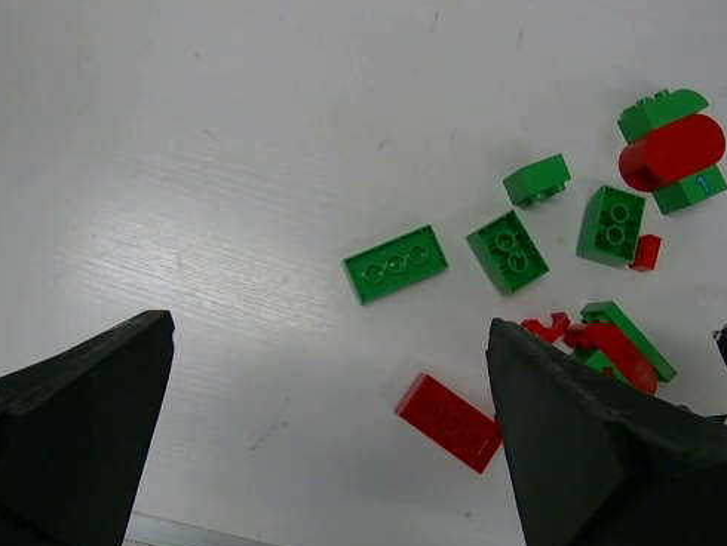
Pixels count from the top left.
**Question:** If this photo were cut into a left photo and a right photo, which one, left or right, would the small green lego located at (x=614, y=212) mostly fit into?
**Answer:** Right

**Question:** Which way should I slide the crop box to centre the small green lego located at (x=614, y=212), left or right?
**Answer:** Right

